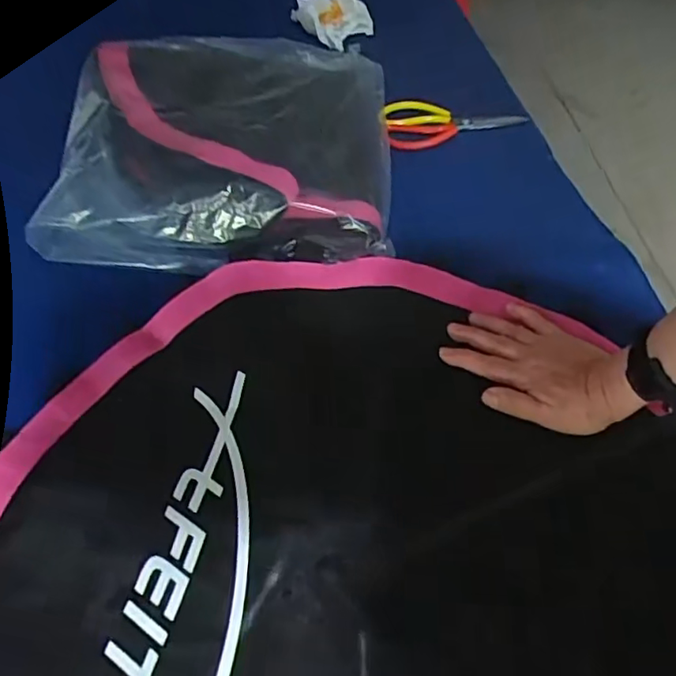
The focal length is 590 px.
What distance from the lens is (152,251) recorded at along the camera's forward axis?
65.1cm

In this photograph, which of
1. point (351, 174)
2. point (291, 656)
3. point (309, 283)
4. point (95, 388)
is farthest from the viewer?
point (351, 174)

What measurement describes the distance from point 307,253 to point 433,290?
15.0 cm

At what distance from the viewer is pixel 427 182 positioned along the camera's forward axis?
0.845 metres

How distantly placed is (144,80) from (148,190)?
0.666ft

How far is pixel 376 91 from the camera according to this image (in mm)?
874

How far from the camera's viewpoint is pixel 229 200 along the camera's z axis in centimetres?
62.6

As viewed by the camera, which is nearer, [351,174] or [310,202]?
[310,202]

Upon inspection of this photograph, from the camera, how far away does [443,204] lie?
33.45 inches

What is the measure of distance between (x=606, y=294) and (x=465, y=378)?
238 millimetres

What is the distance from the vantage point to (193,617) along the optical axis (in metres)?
0.478

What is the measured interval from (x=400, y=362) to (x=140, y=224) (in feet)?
1.022

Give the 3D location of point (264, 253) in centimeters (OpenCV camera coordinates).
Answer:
(-8.4, -9.7, 68.1)

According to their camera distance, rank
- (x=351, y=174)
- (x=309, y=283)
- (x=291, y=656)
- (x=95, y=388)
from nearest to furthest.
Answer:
(x=291, y=656) < (x=95, y=388) < (x=309, y=283) < (x=351, y=174)

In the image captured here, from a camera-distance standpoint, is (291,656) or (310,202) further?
(310,202)

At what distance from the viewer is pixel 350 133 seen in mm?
789

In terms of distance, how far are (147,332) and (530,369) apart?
0.387m

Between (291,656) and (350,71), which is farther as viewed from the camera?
(350,71)

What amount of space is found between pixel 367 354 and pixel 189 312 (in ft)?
0.627

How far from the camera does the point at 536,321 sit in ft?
2.040

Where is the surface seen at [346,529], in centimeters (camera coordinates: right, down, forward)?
(0.7, 16.9, 52.5)

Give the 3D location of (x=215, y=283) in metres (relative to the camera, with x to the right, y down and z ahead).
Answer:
(-0.128, -0.057, 0.618)

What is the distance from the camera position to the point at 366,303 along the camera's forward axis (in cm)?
65.4
